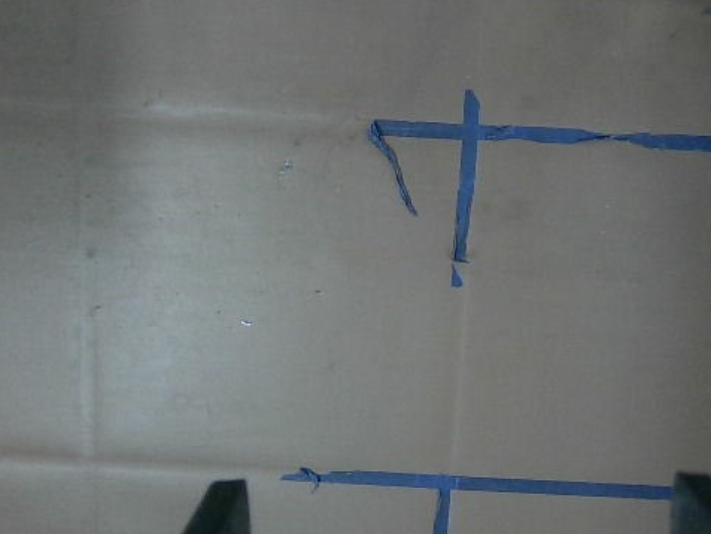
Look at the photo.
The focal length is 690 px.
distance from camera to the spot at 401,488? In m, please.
The camera is 0.484 m from the spot at 401,488.
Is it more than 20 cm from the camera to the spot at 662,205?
Yes.
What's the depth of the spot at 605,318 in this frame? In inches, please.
About 17.8 in.
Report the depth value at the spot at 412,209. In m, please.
0.448 m or so.
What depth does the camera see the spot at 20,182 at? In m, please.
Somewhere near 0.464 m.
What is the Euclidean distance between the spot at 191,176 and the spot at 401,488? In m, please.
About 0.254 m.
